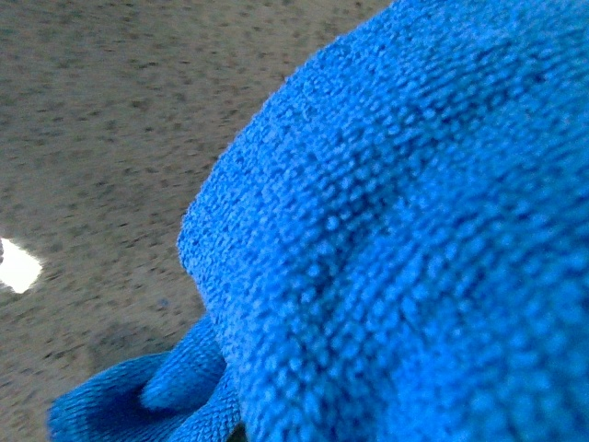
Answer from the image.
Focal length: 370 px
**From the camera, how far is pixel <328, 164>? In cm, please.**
roughly 6.5 centimetres

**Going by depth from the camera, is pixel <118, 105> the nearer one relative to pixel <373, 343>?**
no

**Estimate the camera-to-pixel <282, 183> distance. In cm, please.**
roughly 6.8 centimetres

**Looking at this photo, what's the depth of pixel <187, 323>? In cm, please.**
roughly 12.8 centimetres

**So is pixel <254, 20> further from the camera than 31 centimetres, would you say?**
no

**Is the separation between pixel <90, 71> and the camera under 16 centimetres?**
yes

